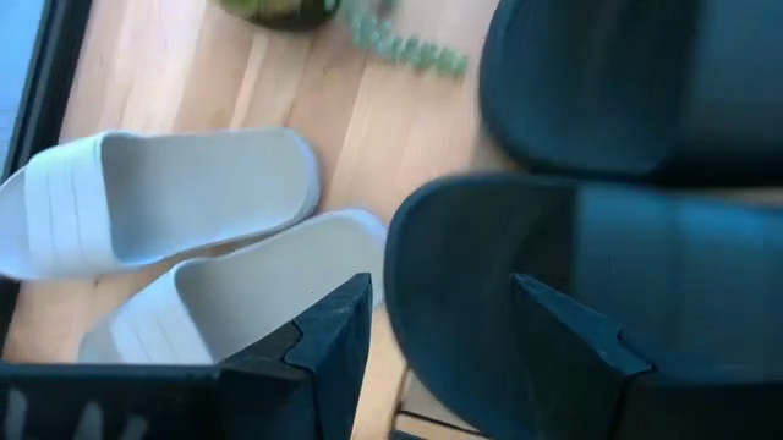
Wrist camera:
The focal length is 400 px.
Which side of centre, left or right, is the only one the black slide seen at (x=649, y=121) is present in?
right
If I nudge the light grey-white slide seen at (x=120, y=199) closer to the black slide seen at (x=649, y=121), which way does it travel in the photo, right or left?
right
